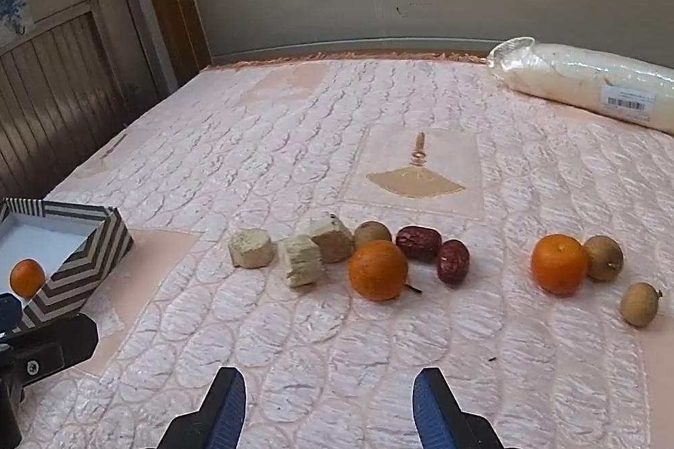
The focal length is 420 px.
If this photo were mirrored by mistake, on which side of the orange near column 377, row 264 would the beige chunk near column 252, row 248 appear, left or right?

Right.

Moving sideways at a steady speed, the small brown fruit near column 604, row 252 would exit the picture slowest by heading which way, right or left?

Left.

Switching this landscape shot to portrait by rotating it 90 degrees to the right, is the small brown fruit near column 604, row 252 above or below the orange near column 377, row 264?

Below.

